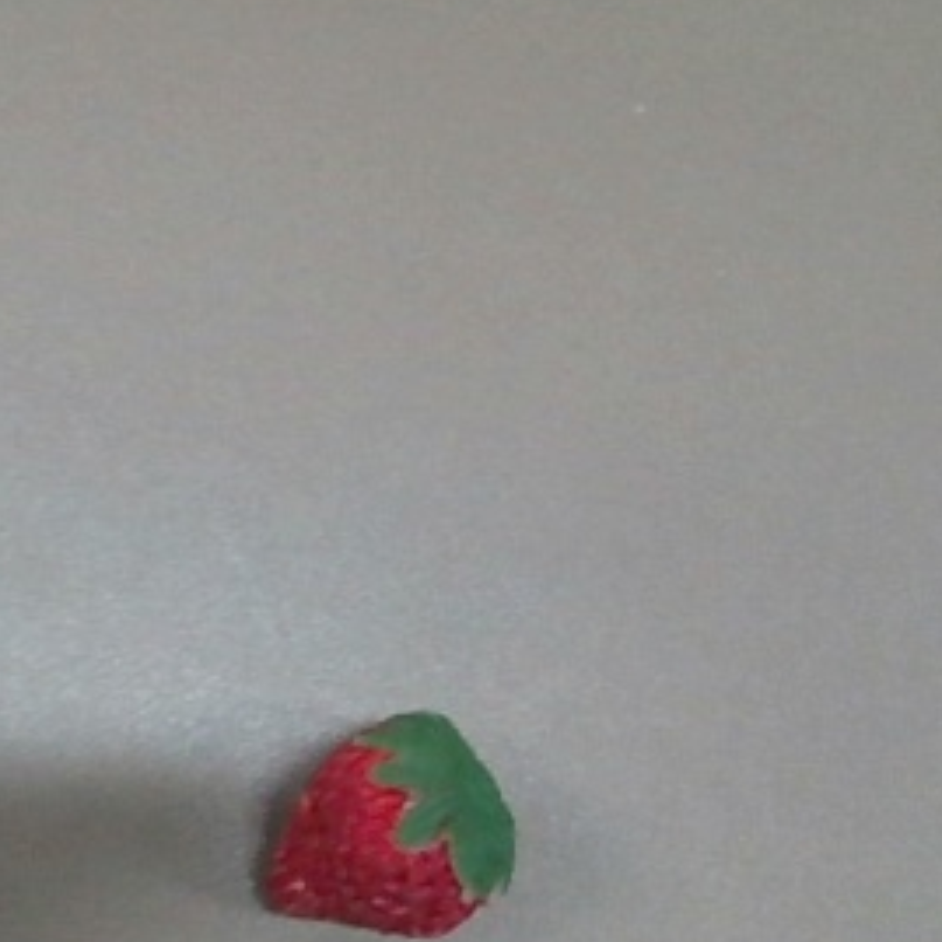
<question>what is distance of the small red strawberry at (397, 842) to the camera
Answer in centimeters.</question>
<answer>18.6</answer>
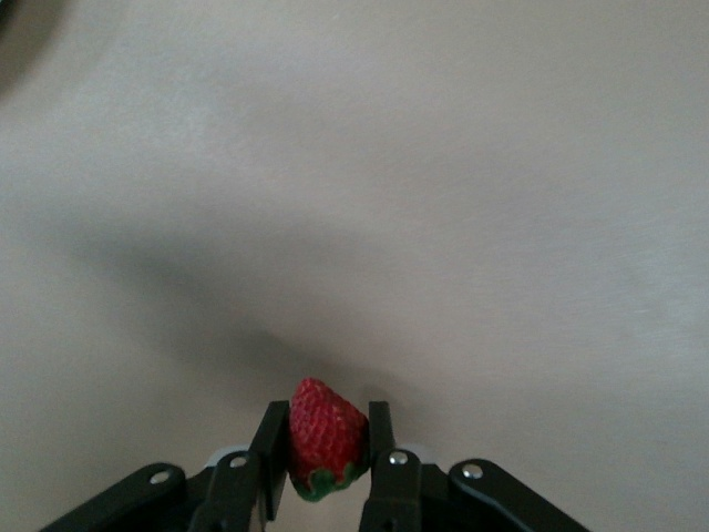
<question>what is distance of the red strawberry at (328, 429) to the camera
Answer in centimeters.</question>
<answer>13.0</answer>
